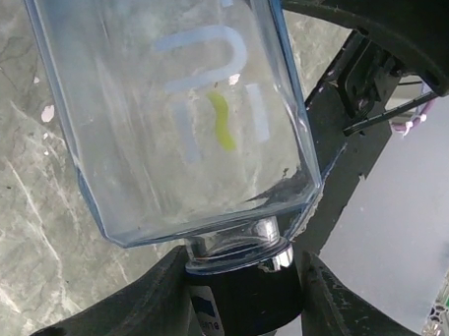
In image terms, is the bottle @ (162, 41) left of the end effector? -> yep
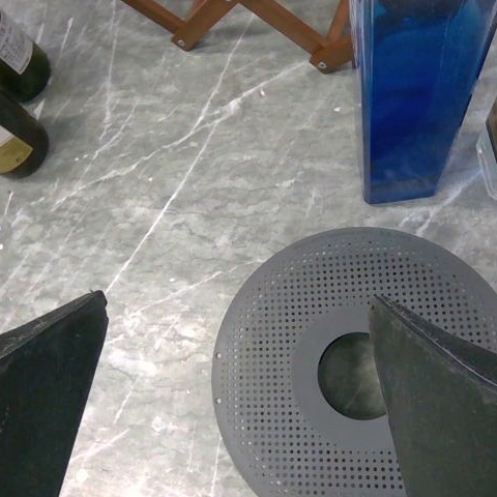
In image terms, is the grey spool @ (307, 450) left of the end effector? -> nope
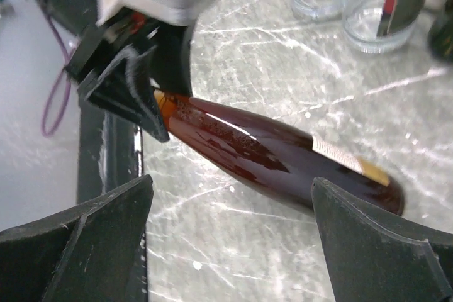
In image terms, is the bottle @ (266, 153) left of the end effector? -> nope
